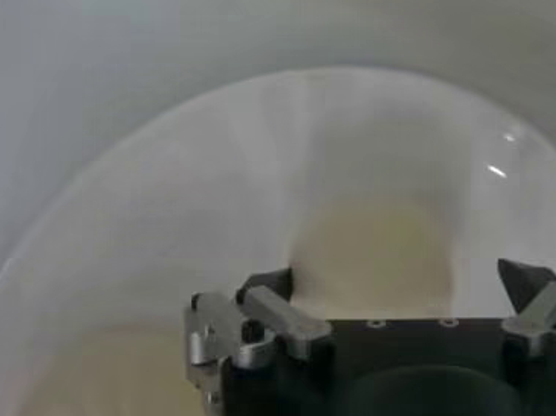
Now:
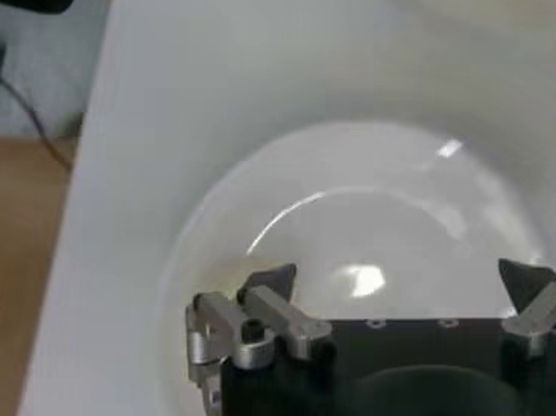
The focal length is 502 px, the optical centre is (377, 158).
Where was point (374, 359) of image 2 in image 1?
on the gripper
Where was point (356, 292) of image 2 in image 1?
hidden
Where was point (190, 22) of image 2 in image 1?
out of view
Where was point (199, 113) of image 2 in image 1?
[40, 65]
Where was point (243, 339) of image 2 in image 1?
on the gripper
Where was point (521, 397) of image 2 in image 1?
on the gripper
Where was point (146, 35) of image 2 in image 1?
out of view
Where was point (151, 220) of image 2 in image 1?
out of view
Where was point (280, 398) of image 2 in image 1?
on the gripper
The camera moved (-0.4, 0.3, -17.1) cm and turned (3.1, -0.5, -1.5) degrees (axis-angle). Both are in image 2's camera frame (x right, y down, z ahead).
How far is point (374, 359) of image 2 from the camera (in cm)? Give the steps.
In image 1: it moves with the camera, so can't triangulate
Estimated depth: about 14.6 cm
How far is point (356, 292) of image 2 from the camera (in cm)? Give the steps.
In image 1: hidden, so can't triangulate
Estimated depth: about 40.5 cm
